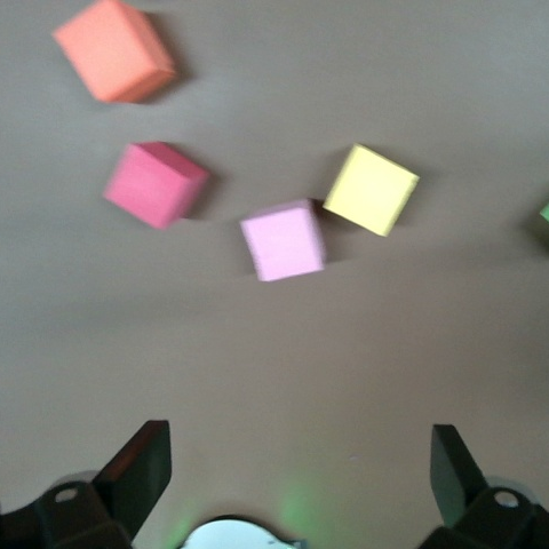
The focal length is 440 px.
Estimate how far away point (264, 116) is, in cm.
44.3
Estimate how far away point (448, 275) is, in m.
0.49
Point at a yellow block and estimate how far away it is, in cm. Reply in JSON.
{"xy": [373, 188], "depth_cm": 40.5}
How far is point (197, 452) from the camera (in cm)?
59.5
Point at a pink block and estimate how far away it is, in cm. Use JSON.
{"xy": [157, 183], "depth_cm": 41.2}
